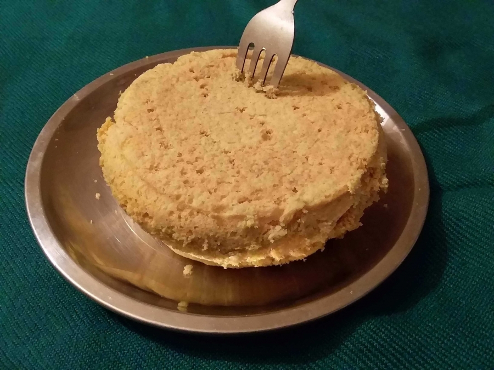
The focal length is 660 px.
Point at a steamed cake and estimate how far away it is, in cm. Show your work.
Pixel: (244, 159)
Edge pixels: (99, 148), (385, 166)
Span in pixels = sqrt((385 - 99)^2 + (166 - 148)^2) = 287 px
True span: about 14.7 cm
Depth = focal length * true span / span in pixels = 660 * 14.7 / 287 = 33.8 cm
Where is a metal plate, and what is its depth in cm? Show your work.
Pixel: (209, 289)
Edge pixels: (28, 206), (401, 261)
Span in pixels = sqrt((401 - 28)^2 + (261 - 206)^2) = 377 px
True span: about 20.7 cm
Depth = focal length * true span / span in pixels = 660 * 20.7 / 377 = 36.2 cm
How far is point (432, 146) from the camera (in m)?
0.426
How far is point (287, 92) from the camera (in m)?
0.371
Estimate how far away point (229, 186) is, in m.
0.326
